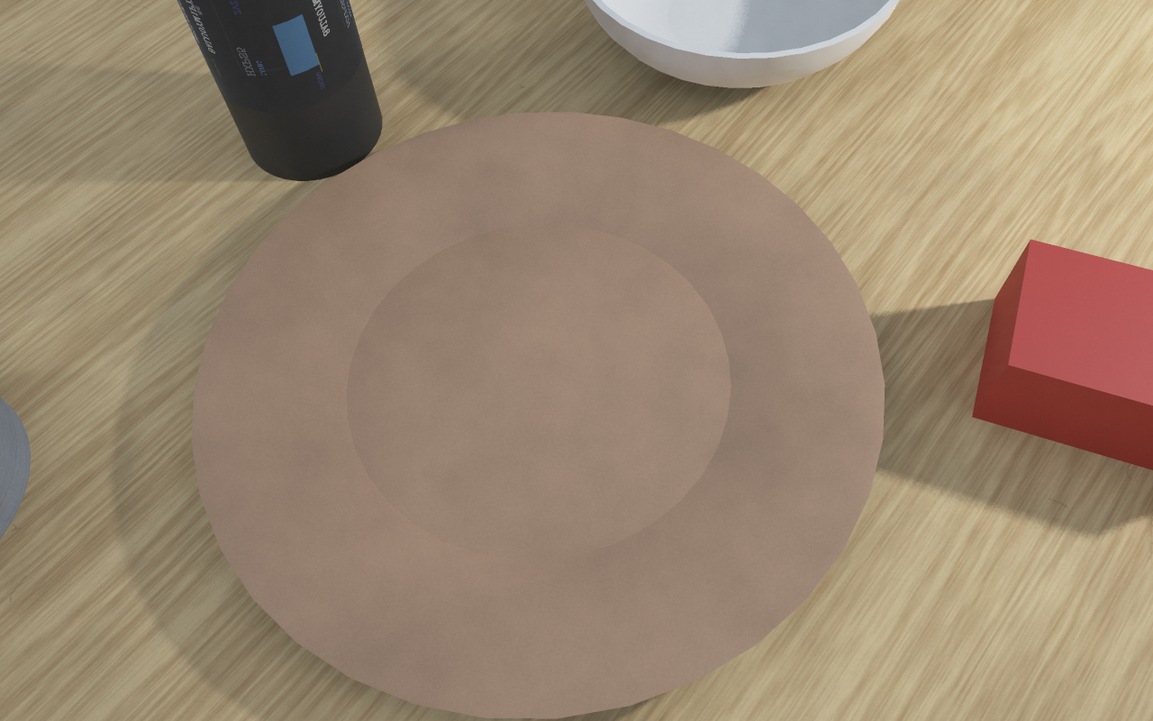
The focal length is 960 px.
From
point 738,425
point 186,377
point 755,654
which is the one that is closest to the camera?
point 755,654

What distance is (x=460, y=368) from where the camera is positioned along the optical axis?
0.353 meters

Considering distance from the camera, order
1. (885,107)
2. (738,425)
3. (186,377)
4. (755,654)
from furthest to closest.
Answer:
(885,107), (186,377), (738,425), (755,654)

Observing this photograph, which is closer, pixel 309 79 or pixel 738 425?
pixel 738 425

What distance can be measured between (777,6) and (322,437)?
28.7 centimetres

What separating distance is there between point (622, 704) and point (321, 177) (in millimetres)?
250

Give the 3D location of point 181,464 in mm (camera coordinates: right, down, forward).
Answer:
(-141, 37, 341)

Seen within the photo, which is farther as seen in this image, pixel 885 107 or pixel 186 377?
pixel 885 107

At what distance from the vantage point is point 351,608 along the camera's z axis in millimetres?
300

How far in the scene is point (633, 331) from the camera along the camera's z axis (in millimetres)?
358

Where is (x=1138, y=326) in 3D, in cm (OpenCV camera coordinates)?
(18.4, -1.1, 31.4)

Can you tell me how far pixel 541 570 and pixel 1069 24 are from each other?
35.0cm

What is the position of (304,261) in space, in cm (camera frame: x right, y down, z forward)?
(-10.5, -3.8, 37.0)

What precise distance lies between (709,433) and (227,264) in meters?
0.204

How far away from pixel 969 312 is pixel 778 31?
16.2cm

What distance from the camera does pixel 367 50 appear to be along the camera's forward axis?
0.447 m

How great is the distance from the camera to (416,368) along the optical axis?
0.354m

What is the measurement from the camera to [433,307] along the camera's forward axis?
0.367m

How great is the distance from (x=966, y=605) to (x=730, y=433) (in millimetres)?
93

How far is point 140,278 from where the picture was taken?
384 mm

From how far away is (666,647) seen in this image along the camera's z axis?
0.951ft

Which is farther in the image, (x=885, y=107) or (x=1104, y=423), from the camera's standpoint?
(x=885, y=107)

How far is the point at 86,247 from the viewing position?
0.393 m
